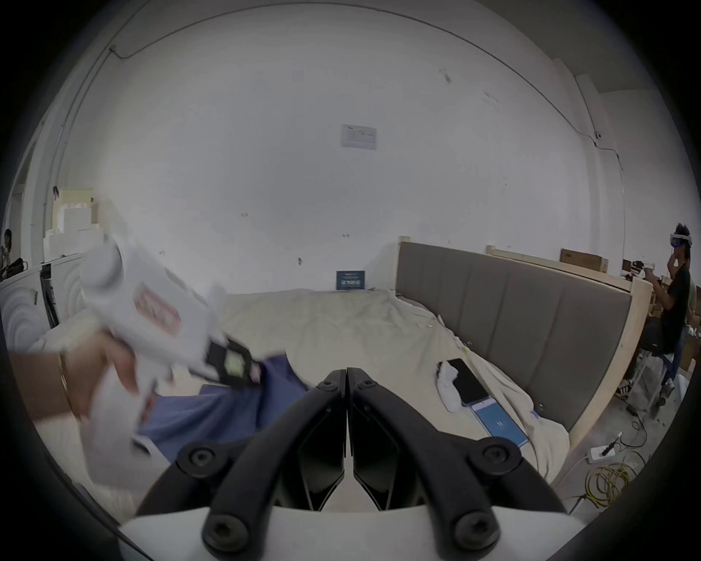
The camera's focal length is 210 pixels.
[request] Next: depth of the spot at (460, 132) minus depth of the spot at (387, 401). No need to be exact. Reply in plain English.
[reply] The spot at (460, 132) is 1087 millimeters farther back.
[request] Depth to the spot at (388, 228), please. No need to be exact. Reply in plain English.
[reply] 1245 millimeters or so.
[request] how far away is the spot at (384, 418) from the camera in this shot
No need to be exact. Reply in plain English.
[reply] Depth: 63 millimeters.
[request] Which one is closer up, the spot at (409, 369) or the spot at (291, 221)? Reply in plain English.
[reply] It looks like the spot at (409, 369) is nearer.
[request] does the spot at (280, 231) sit further than 3000 millimeters away from the lens
True or false?
[reply] false
[request] How far is the spot at (388, 228) to the spot at (291, 221)? No need to be exact. Reply in plain English.
[reply] Estimated: 586 millimeters.
